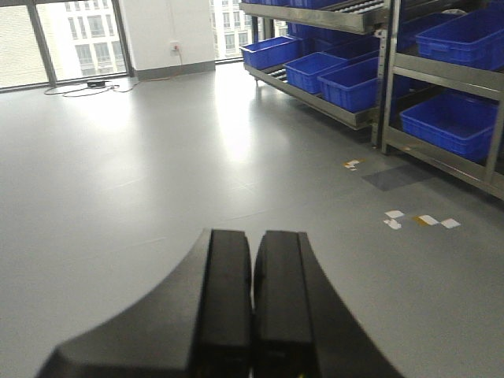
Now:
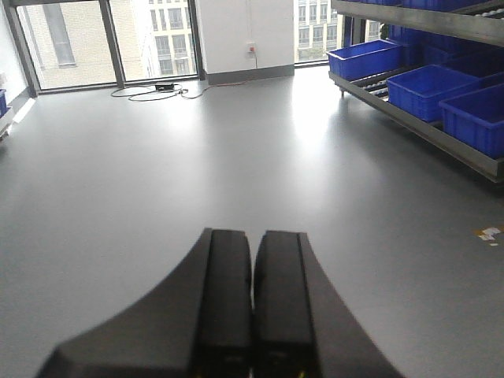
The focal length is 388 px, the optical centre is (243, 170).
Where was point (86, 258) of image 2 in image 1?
[76, 264]
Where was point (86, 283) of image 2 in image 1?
[76, 290]
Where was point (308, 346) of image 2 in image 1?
on the gripper
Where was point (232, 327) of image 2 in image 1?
on the gripper
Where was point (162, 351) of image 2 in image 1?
on the gripper
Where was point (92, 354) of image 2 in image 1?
on the gripper
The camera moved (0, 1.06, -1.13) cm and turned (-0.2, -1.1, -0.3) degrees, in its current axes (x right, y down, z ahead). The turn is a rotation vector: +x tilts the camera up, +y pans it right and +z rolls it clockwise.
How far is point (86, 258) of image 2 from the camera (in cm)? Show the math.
In image 1: (76, 264)
Lens distortion: small
With the camera's turn undone = (76, 264) rotated by (0.2, 1.1, 0.3) degrees = (84, 261)
Disparity in y = 261 - 258 = 3 px, too small to triangulate
Depth by eye ≈ 155.8 cm
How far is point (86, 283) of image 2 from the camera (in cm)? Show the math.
In image 1: (76, 290)
Lens distortion: small
With the camera's turn undone = (76, 290) rotated by (0.2, 1.1, 0.3) degrees = (84, 287)
Disparity in y = 287 - 283 = 4 px, too small to triangulate
Depth by eye ≈ 143.7 cm
